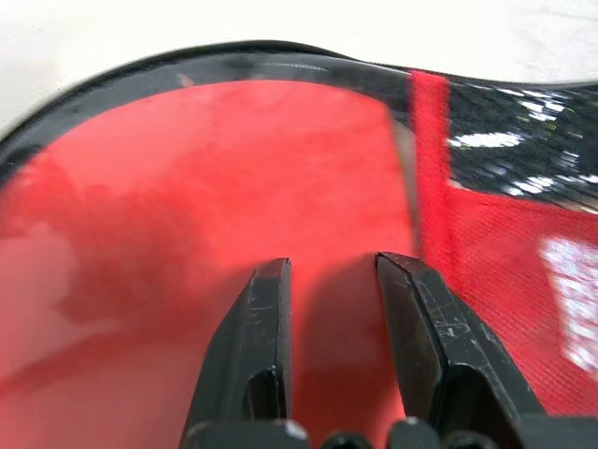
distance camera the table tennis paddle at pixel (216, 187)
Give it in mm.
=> Its depth is about 119 mm.
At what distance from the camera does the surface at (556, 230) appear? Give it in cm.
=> Approximately 11.1 cm.
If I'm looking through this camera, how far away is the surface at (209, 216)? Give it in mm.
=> Approximately 115 mm.
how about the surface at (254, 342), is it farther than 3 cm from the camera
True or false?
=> true
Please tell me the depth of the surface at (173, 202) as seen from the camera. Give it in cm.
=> Approximately 11.7 cm.
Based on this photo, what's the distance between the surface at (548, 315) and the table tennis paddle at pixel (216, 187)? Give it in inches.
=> About 4.1 in.
